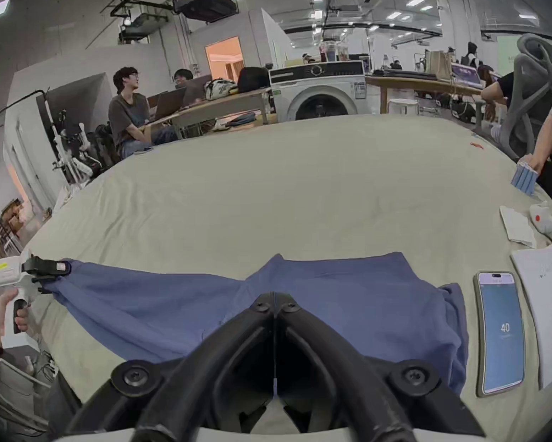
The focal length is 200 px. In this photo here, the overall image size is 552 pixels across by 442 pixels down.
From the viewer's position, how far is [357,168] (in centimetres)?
41.7

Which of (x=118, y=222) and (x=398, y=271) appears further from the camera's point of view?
(x=118, y=222)

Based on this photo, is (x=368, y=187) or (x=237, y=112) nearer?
(x=368, y=187)

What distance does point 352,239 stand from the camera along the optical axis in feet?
0.868

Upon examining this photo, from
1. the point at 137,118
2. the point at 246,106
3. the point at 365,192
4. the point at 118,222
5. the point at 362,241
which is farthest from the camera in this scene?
the point at 137,118

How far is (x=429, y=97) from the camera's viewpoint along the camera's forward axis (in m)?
3.781

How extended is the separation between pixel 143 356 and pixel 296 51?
8458mm

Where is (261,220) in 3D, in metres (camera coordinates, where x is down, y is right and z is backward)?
(0.000, -0.024, -0.334)

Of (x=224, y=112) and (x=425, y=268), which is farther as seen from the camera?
(x=224, y=112)

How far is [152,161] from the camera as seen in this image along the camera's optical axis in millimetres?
838

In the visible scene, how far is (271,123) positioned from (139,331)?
1.400 metres

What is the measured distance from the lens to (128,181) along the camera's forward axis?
2.181 feet

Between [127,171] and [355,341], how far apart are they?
111.9cm

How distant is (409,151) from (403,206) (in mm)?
269

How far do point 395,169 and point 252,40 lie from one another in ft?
20.732

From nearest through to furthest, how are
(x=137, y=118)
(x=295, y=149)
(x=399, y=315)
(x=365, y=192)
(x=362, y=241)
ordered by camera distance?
(x=399, y=315), (x=362, y=241), (x=365, y=192), (x=295, y=149), (x=137, y=118)

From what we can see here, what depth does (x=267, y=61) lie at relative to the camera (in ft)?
15.070

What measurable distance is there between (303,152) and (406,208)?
13.45 inches

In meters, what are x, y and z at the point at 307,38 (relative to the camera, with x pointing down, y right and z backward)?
(-6.608, 1.173, -5.281)

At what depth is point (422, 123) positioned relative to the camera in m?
0.639

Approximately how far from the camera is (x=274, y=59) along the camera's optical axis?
15.567 feet

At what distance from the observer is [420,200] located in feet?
0.965

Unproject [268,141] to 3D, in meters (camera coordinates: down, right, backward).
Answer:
(-0.293, -0.029, -0.703)
